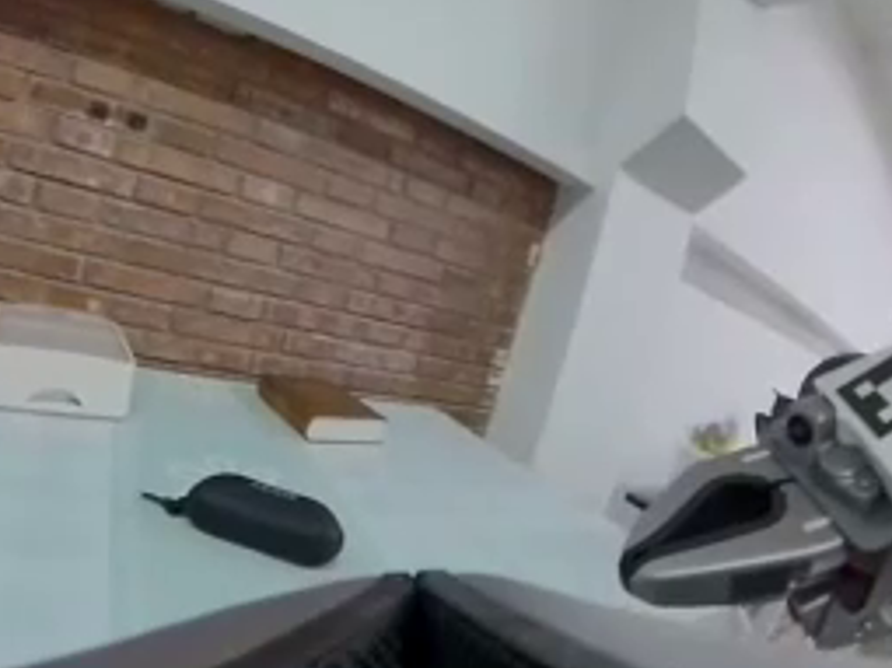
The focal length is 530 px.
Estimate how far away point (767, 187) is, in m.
1.737
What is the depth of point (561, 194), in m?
1.388
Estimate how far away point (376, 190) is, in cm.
115.1
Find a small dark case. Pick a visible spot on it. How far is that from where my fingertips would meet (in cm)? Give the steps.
Where the fingertips would meet: at (433, 564), depth ~ 11.0 cm
Small dark case: at (253, 515), depth ~ 48.4 cm
Forward = object depth - fingertip depth = 48.4 - 11.0 = 37.4 cm
Right of the fingertips ~ -14.6 cm
Down from the fingertips ~ 13.5 cm
Straight-line distance = sqrt(forward**2 + right**2 + down**2) = sqrt(37.4**2 + (-14.6)**2 + 13.5**2) = 42.4 cm
